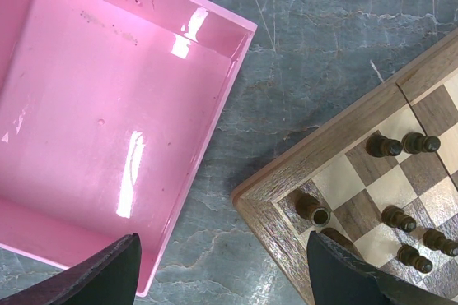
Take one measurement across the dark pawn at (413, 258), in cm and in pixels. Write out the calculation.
True size ≈ 2.6 cm
Opposite edges: (399, 250), (431, 269)
Size in the image = √((431 - 399)² + (269 - 250)²) = 37 px
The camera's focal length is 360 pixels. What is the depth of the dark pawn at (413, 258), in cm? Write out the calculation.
Distance from the camera = focal length · true size / size in the image = 360 · 2.6 / 37 = 25.3 cm
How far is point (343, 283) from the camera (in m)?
0.105
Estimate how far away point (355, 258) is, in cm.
11.3
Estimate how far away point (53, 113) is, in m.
0.253
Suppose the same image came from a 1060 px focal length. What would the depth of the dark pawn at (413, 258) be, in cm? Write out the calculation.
Distance from the camera = focal length · true size / size in the image = 1060 · 2.6 / 37 = 74.5 cm
